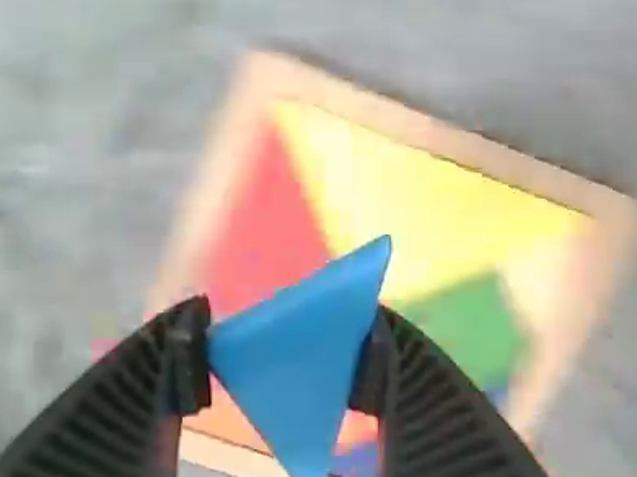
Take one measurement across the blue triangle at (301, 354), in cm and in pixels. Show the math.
Real size ~ 2.5 cm
Edge pixels: (212, 329), (355, 370)
Apparent size = sqrt((355 - 212)**2 + (370 - 329)**2) = 149 px
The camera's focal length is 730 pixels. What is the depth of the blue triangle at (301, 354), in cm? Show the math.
Distance = focal length * real size / apparent size = 730 * 2.5 / 149 = 12.2 cm
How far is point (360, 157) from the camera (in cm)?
21.4
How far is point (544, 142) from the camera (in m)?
0.217
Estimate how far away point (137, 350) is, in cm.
11.1
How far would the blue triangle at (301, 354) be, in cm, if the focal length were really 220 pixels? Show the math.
Distance = focal length * real size / apparent size = 220 * 2.5 / 149 = 3.7 cm
